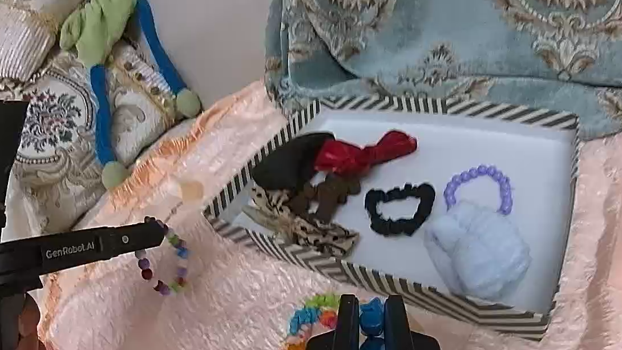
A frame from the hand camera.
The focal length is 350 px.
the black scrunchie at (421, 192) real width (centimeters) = 5.7
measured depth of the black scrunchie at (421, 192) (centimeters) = 30.8
